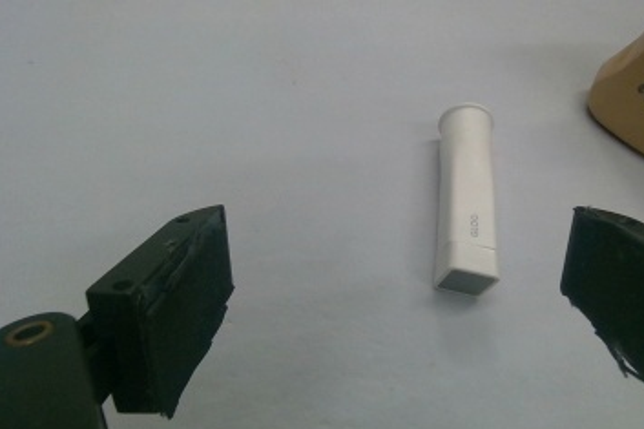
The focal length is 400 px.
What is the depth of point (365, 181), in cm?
18.5
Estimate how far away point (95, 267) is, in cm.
14.0
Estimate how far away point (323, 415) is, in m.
0.126
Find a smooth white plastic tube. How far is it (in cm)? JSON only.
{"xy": [467, 260], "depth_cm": 14.6}
